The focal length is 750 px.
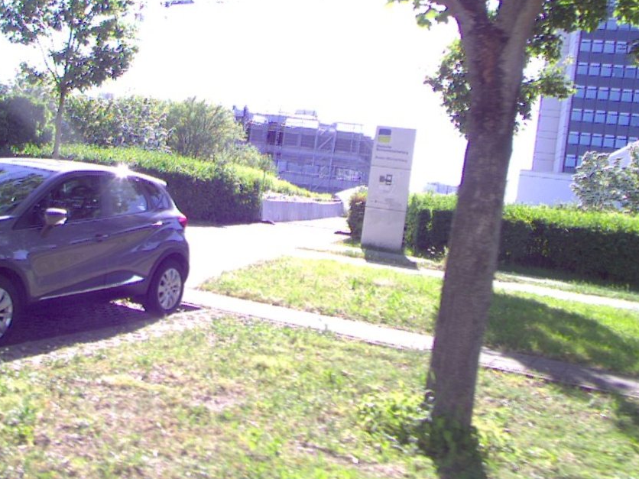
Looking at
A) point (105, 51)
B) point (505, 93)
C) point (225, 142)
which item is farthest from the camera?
point (225, 142)

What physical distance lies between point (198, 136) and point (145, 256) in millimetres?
45452

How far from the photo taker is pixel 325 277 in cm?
1227

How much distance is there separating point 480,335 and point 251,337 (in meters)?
2.75

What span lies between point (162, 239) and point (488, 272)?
3.97 meters

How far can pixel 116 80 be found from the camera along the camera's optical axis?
61.1ft

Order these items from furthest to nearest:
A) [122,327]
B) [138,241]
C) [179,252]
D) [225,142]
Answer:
1. [225,142]
2. [179,252]
3. [138,241]
4. [122,327]

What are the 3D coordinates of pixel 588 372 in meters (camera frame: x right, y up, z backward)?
(2.55, -1.23, -7.79)

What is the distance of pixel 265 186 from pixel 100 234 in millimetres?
24672

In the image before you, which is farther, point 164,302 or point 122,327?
point 164,302

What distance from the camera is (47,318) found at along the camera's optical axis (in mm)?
7421

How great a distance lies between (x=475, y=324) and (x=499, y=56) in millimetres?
1682

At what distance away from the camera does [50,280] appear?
6467mm

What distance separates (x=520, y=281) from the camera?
16.6 metres

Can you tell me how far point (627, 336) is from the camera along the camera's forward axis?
1058cm

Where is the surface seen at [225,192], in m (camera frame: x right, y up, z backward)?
(-2.84, 1.35, -22.57)

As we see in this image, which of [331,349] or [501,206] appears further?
[331,349]

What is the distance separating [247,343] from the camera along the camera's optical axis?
7018mm

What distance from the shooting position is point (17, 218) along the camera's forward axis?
20.1ft

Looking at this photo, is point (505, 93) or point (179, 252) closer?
point (505, 93)

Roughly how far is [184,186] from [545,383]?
15.8m

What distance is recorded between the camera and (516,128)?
514 cm

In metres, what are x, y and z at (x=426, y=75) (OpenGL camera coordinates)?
(2.10, 3.20, -15.60)
